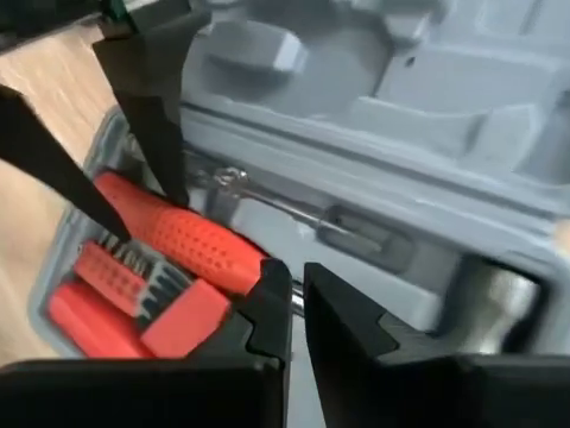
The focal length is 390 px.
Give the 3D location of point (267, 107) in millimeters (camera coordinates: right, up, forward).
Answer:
(-8, 46, 167)

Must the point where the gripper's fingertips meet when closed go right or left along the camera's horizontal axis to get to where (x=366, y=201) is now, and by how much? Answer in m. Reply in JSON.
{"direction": "right", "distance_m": 0.024}

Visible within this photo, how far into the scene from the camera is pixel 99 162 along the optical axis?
180mm

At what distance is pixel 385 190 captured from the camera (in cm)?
13.7

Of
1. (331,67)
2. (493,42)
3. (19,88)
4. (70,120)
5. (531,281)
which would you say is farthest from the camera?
(19,88)

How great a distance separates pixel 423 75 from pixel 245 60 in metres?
0.075

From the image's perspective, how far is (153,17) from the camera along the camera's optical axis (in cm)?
13.2

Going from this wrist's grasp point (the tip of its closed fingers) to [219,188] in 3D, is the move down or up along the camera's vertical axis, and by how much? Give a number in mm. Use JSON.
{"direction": "up", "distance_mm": 30}

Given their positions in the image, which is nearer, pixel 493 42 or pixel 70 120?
pixel 493 42

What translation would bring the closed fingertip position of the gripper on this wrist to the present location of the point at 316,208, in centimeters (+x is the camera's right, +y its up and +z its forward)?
(0.7, 2.1, 3.9)

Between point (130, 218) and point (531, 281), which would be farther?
point (130, 218)

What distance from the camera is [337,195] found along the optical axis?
0.141 meters

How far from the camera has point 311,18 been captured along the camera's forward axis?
169 mm

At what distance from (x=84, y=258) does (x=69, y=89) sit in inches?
5.25

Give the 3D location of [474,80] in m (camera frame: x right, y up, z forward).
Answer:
(0.066, 0.047, 0.138)

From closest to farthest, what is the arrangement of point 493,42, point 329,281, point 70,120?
point 329,281
point 493,42
point 70,120

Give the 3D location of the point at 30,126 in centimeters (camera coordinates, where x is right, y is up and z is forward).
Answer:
(-7.9, 2.7, 11.5)

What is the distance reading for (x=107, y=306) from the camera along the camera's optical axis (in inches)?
6.50

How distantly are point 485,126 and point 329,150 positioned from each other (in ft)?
0.173

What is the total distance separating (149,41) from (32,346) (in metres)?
0.191

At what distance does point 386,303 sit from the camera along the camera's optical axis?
0.131 meters

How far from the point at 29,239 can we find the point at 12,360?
0.240 ft

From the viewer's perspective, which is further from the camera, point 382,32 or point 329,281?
point 382,32

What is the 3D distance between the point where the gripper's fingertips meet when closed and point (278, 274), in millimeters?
17

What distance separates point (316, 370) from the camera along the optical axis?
9.0 centimetres

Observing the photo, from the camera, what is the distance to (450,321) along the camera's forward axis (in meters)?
0.122

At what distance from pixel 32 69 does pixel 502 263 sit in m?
0.311
